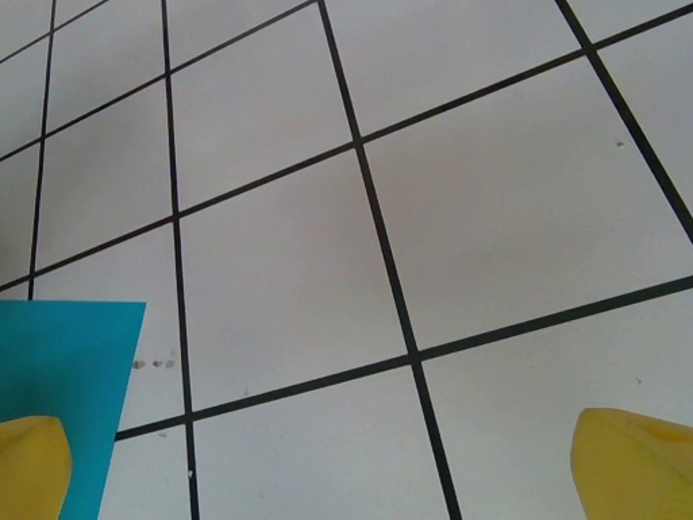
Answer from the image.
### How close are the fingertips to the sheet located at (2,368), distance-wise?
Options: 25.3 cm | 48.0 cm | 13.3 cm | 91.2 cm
25.3 cm

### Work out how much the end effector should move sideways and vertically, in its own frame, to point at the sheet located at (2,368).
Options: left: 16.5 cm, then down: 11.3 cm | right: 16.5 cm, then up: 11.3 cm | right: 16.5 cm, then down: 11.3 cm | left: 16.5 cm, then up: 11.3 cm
left: 16.5 cm, then down: 11.3 cm

